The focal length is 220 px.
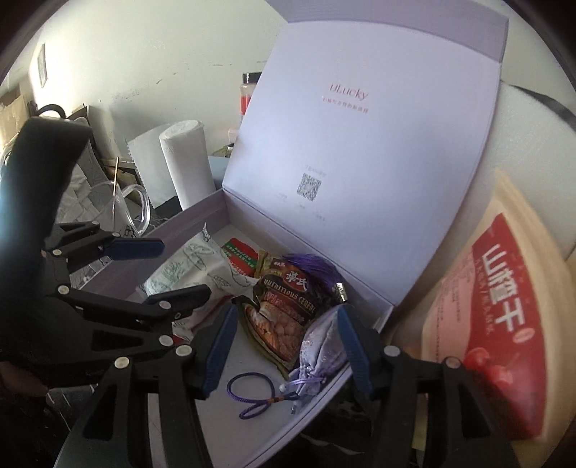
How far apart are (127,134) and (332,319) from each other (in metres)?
0.864

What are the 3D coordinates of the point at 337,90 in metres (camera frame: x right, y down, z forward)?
(0.042, -0.131, 0.145)

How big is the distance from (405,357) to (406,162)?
0.125 metres

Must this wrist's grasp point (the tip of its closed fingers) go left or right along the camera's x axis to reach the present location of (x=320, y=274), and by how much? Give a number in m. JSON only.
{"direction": "right", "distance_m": 0.028}

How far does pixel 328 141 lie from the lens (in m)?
0.161

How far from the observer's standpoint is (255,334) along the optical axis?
16.9 centimetres

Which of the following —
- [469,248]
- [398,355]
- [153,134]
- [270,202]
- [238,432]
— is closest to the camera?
[398,355]

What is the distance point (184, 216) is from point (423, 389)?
0.822 ft

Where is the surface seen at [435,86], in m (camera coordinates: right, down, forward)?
(0.107, -0.117, 0.099)

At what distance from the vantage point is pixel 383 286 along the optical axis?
0.159 m

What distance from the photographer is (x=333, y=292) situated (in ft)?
0.598

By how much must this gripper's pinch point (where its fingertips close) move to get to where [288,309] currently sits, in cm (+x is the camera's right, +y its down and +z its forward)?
(0.0, 1.1, 4.0)

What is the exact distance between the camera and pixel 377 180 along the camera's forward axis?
145 millimetres

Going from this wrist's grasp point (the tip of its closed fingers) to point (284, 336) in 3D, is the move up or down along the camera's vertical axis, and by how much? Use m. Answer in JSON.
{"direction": "down", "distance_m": 0.032}

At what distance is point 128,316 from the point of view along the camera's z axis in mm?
80

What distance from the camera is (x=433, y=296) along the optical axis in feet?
0.401

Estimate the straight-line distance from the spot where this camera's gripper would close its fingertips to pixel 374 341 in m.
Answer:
0.061

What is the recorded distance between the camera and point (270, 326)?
0.530 ft

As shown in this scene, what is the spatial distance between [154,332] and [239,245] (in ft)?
0.556

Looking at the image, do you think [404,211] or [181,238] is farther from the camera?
[181,238]

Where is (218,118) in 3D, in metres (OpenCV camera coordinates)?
(-0.151, -0.289, 0.415)

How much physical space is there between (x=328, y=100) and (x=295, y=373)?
22.4 cm

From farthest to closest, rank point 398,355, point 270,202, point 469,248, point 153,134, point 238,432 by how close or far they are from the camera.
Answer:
point 153,134 → point 270,202 → point 238,432 → point 469,248 → point 398,355

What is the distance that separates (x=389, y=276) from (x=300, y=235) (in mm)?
85

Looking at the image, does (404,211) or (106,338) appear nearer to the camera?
(106,338)

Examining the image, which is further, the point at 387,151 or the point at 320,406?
the point at 387,151

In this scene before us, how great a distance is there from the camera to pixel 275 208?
20.7 cm
